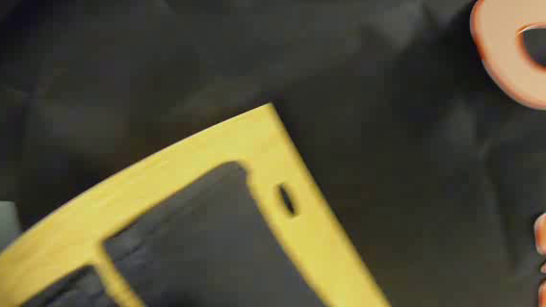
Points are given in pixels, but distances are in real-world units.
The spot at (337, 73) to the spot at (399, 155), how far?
approx. 16.9 cm
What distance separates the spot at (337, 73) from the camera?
approx. 44.1 cm
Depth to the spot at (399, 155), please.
approx. 43.3 cm
